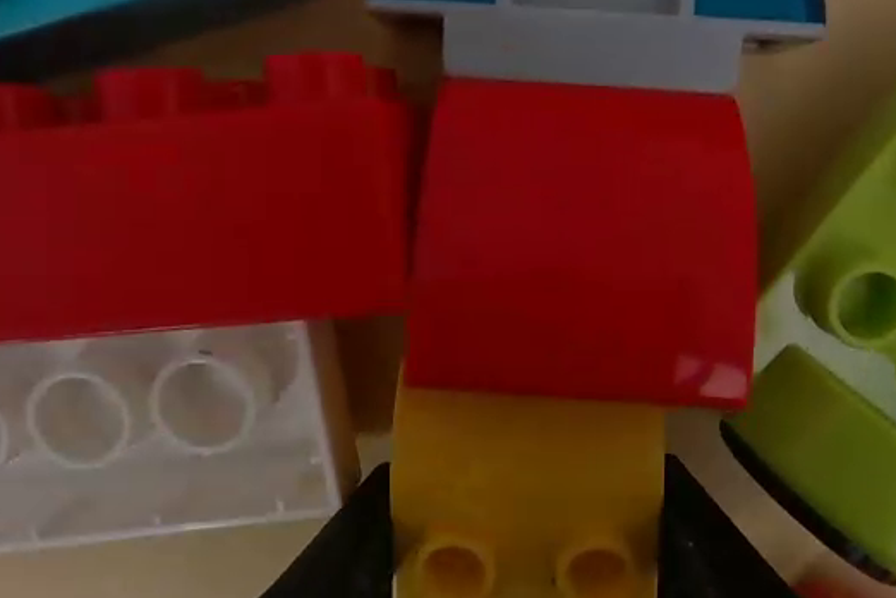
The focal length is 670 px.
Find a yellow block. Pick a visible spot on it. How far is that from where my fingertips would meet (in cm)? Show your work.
Where the fingertips would meet: pixel (531, 497), depth ≈ 9.5 cm
Yellow block: pixel (526, 500), depth ≈ 7.3 cm
Forward = object depth − fingertip depth = 7.3 − 9.5 = -2.2 cm
Right of the fingertips ≈ -0.1 cm
Down from the fingertips ≈ -0.8 cm
Straight-line distance = √(forward² + right² + down²) = √((-2.2)² + (-0.1)² + (-0.8)²) = 2.3 cm
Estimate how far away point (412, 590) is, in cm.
7.3
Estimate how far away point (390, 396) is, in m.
0.10
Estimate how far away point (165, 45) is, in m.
0.09
